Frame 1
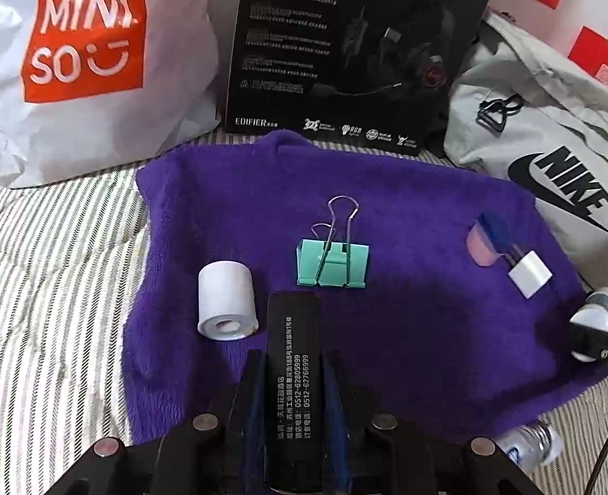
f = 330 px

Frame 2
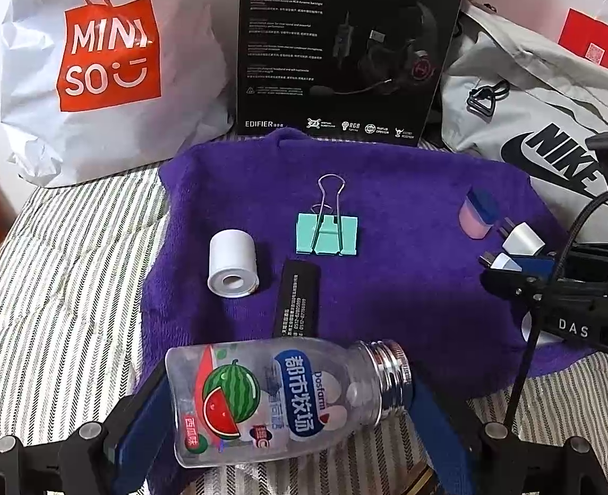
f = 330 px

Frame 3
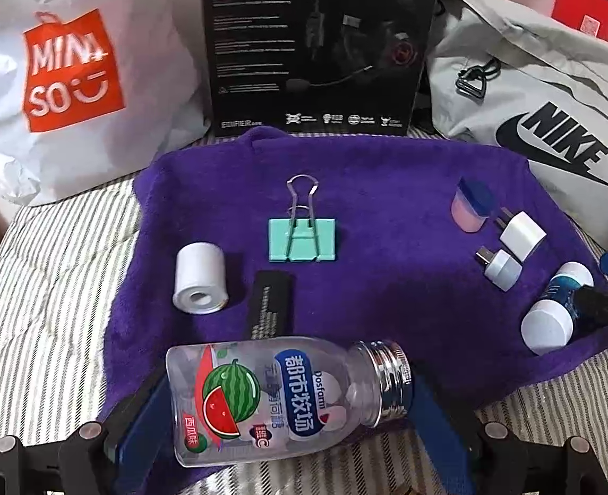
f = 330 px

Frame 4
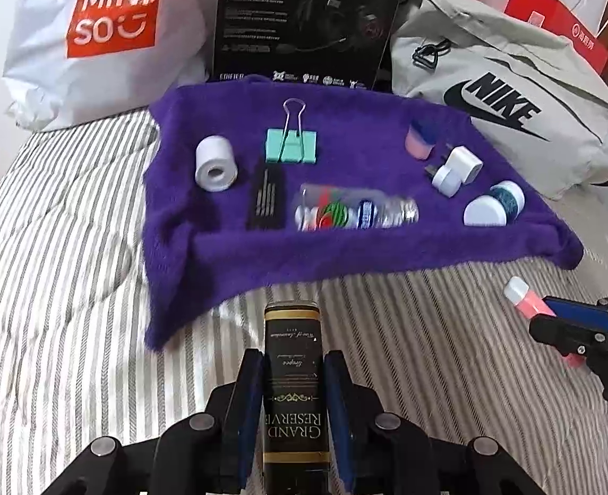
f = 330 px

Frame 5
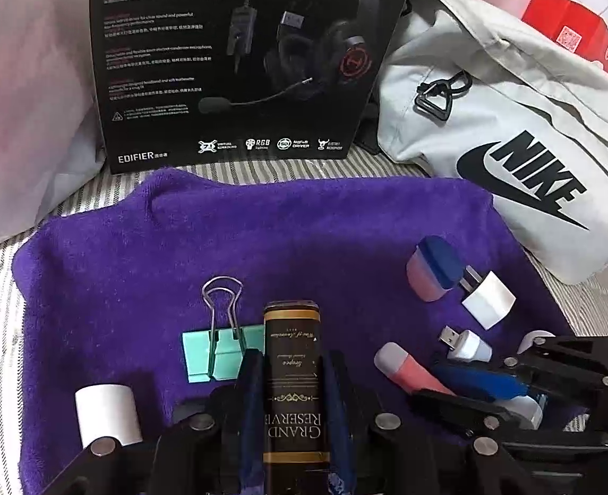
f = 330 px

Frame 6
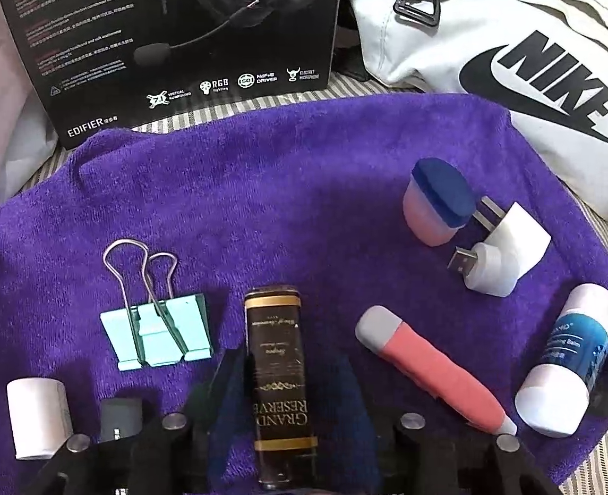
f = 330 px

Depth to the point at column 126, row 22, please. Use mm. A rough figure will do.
137

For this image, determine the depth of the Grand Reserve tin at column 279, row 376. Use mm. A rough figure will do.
110

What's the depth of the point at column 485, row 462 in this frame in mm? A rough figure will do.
60

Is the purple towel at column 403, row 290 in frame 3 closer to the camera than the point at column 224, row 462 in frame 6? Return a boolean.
False

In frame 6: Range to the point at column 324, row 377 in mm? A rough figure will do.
120

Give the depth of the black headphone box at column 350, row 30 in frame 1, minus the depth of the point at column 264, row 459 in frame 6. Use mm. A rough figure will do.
128

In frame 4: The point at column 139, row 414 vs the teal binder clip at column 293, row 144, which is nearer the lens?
point at column 139, row 414

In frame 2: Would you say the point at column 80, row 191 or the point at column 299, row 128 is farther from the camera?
point at column 299, row 128

